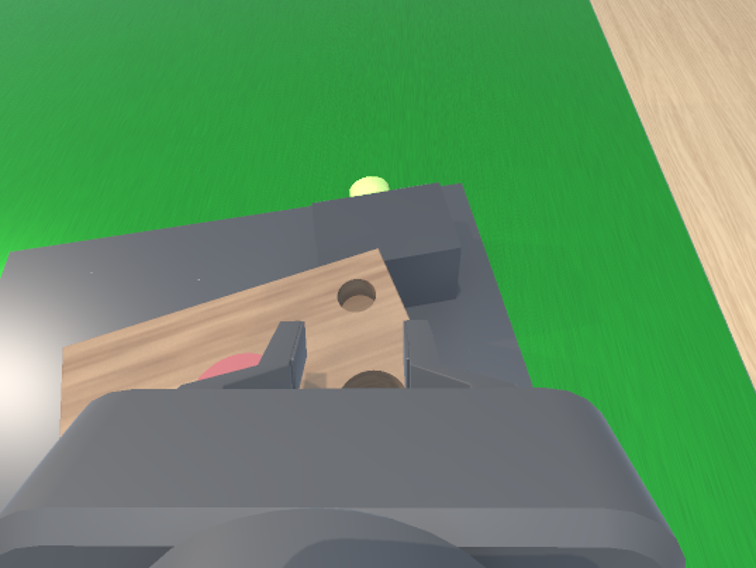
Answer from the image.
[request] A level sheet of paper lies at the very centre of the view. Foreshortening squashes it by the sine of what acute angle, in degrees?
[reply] 57
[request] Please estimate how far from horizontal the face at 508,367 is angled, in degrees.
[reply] 0
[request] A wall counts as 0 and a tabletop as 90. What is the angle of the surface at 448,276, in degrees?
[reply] 0
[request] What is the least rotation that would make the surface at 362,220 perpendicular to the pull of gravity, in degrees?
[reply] 0
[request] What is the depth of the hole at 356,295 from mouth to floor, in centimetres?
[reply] 1.4
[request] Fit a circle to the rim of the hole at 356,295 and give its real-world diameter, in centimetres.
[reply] 1.7
